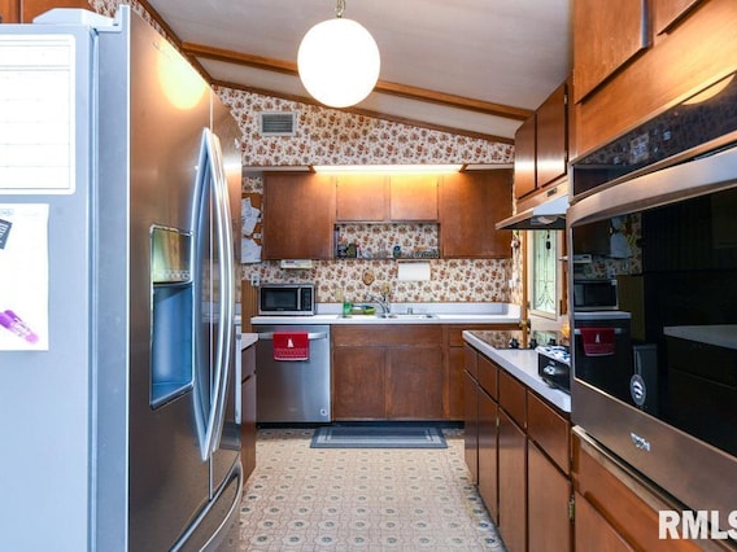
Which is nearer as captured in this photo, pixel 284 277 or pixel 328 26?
pixel 328 26

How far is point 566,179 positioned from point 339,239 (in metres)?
2.80

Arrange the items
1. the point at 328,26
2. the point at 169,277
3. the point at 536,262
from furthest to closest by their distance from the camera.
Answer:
the point at 536,262 → the point at 328,26 → the point at 169,277

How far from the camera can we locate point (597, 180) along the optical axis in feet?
3.68

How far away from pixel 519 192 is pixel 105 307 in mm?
2325

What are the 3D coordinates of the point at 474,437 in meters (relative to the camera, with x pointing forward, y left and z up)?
(2.70, -0.61, -0.93)

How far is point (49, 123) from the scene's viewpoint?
0.88 meters

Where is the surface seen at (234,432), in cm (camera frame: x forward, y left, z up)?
(154, 44, -52)

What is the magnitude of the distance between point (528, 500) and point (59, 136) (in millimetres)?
1837

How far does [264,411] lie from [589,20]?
363 cm

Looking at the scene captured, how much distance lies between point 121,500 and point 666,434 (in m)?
1.00

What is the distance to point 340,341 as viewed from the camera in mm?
4027

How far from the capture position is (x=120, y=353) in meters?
0.88

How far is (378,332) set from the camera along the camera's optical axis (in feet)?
13.2

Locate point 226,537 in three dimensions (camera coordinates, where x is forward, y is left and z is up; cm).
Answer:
(141, 43, -79)

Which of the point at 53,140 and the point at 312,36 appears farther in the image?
the point at 312,36

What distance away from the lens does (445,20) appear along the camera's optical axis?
2.40 m

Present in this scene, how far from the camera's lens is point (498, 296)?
14.9ft

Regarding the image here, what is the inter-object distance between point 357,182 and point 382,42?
160cm

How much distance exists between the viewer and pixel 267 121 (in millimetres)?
4252

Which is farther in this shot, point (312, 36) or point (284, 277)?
point (284, 277)

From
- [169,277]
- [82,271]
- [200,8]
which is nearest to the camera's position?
[82,271]

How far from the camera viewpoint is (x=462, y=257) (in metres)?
4.33
